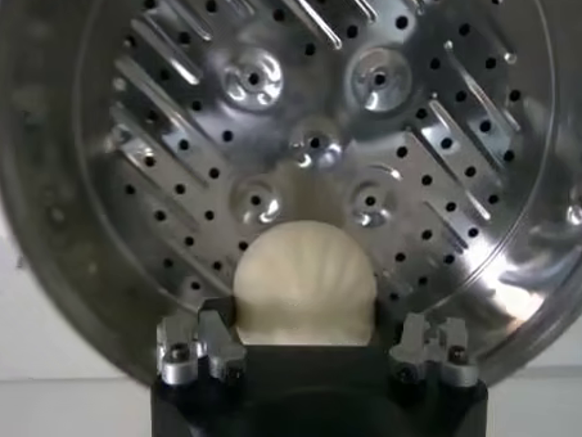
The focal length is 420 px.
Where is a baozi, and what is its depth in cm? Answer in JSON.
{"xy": [303, 283], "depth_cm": 21.6}
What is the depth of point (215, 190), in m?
0.264
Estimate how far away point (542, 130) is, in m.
0.244
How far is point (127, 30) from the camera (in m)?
0.232
